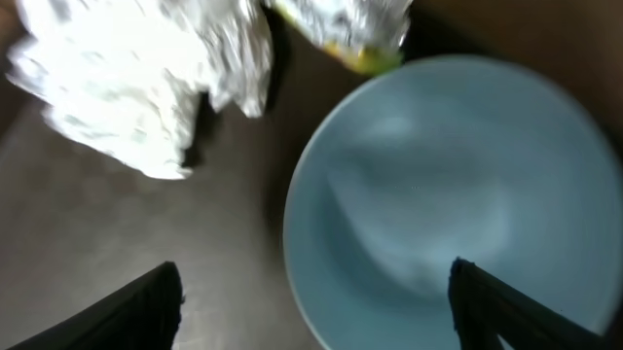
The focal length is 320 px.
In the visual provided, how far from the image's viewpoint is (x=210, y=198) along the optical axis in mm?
156

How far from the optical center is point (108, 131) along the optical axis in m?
0.137

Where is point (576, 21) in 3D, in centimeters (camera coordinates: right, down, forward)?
(14.3, -8.1, 16.7)

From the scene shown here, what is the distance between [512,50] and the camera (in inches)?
6.49

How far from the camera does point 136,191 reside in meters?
0.154

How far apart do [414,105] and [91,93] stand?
142 mm

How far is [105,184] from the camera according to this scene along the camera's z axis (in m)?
0.154

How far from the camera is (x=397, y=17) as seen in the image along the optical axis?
140 millimetres

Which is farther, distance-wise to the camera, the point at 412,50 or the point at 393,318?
the point at 412,50

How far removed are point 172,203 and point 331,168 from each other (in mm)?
80

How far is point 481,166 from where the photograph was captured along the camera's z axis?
0.153 metres

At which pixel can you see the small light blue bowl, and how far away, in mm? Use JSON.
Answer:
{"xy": [448, 194], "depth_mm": 158}

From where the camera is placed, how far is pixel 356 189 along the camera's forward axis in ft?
0.507

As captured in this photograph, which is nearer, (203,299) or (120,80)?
(120,80)

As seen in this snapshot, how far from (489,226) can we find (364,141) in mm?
75

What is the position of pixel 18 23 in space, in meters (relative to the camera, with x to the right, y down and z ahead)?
(-0.141, -0.073, 0.152)

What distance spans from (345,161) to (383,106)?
31 mm
